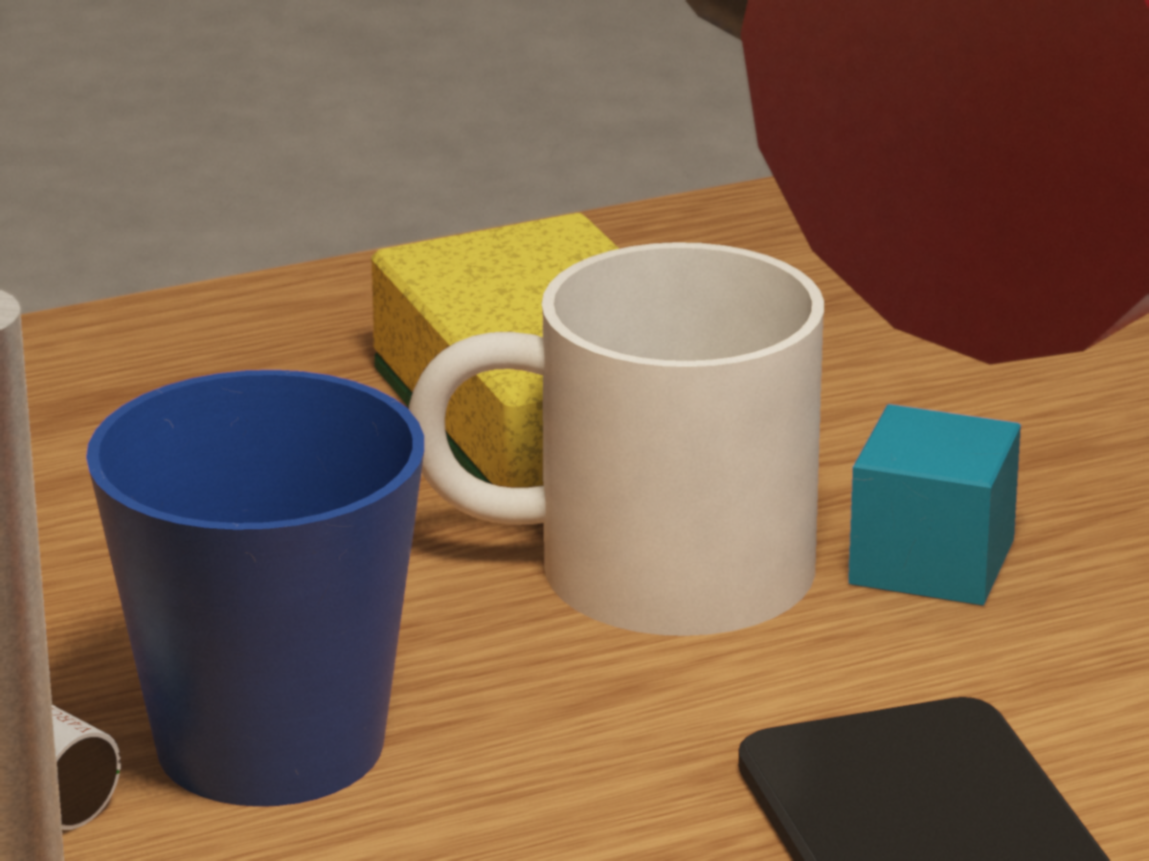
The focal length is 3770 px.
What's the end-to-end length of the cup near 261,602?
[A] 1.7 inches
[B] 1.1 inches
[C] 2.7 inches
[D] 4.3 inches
[D] 4.3 inches
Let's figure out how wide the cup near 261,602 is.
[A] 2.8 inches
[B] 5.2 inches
[A] 2.8 inches
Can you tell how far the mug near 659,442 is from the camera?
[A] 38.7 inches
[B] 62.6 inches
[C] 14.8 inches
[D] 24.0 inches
[A] 38.7 inches
